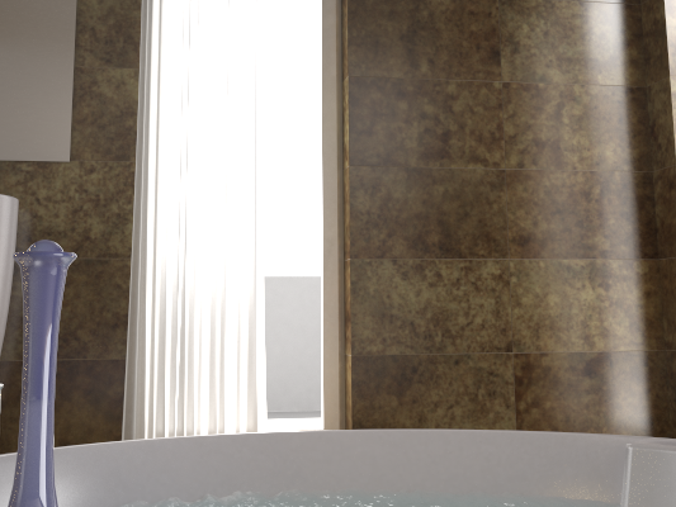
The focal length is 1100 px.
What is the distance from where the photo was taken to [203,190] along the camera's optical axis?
4100mm

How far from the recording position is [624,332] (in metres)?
4.41

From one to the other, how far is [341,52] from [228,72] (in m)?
0.51

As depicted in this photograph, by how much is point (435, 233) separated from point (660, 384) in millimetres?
1072

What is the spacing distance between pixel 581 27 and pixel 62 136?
2137mm

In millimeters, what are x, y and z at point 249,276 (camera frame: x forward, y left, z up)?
(4091, 326, -79)

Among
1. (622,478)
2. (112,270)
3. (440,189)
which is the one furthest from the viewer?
(440,189)

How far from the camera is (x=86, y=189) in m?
4.05

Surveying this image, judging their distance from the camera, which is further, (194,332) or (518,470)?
(194,332)

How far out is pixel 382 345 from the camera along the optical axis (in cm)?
422

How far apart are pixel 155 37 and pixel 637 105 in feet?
6.51

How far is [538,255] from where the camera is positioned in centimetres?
436

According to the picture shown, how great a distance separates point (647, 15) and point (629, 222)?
87 cm

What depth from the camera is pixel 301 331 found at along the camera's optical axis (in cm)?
677

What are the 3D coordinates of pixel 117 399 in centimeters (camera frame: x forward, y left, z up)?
(403, 78, -51)

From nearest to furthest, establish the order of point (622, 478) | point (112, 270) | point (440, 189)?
point (622, 478), point (112, 270), point (440, 189)

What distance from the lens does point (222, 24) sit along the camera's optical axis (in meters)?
4.18

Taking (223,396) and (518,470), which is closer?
(518,470)

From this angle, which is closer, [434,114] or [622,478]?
[622,478]

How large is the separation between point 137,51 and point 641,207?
2106 mm

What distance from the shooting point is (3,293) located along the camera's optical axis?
368cm

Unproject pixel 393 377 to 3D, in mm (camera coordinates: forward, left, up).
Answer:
(4221, -210, -453)

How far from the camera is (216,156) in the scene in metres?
4.10
